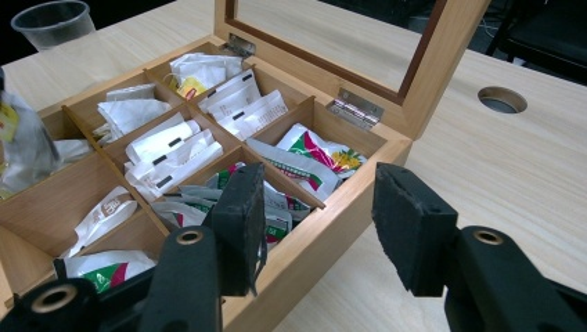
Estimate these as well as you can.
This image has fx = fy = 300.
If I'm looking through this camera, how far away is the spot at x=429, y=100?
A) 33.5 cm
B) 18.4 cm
B
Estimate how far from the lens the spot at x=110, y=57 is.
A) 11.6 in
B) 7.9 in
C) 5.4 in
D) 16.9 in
D
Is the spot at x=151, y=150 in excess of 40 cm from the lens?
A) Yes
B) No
B
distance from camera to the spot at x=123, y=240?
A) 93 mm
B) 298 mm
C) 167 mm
C
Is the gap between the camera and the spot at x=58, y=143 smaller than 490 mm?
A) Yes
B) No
A
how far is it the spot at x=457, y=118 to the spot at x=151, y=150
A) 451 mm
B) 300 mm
B
